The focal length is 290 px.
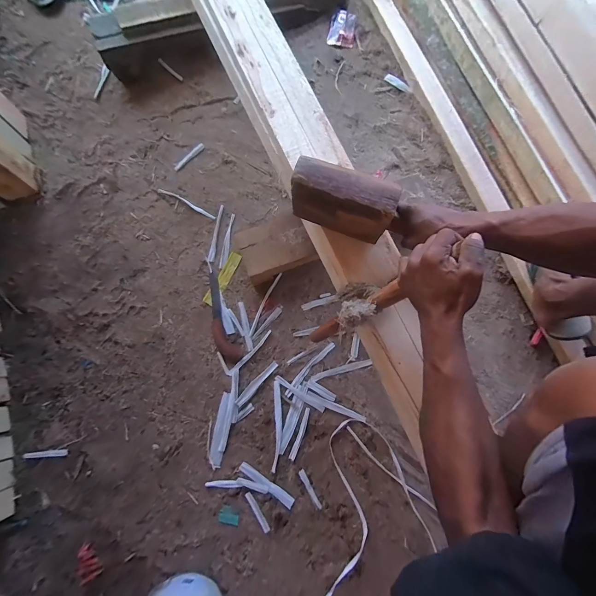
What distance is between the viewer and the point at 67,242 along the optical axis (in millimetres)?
833

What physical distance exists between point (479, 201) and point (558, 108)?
1.033ft

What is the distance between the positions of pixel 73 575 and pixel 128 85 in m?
1.34

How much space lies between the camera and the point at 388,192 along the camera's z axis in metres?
0.47

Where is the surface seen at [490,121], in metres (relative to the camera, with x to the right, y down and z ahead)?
(0.564, -0.517, 0.853)

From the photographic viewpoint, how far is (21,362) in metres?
0.77

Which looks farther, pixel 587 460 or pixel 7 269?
pixel 7 269

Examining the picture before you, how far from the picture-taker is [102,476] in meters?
0.71

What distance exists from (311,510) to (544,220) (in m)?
0.73

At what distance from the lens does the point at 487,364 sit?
0.80 metres

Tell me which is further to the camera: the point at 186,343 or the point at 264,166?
the point at 264,166

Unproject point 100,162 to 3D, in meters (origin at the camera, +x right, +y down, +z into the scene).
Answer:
(-0.599, -0.410, 0.882)

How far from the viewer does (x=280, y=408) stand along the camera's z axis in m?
0.75

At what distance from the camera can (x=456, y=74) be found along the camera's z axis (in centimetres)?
89.0

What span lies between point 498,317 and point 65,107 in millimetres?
1456

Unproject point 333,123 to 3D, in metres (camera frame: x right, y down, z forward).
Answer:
(0.112, -0.558, 0.931)

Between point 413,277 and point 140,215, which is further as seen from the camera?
point 140,215

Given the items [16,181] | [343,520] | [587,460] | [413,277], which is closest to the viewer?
[587,460]

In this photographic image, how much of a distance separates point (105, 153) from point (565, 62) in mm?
1350

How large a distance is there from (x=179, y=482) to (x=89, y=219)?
0.76m

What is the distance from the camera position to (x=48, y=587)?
65.0cm

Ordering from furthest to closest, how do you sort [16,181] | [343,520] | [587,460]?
[16,181] → [343,520] → [587,460]

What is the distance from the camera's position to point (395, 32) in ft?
3.06
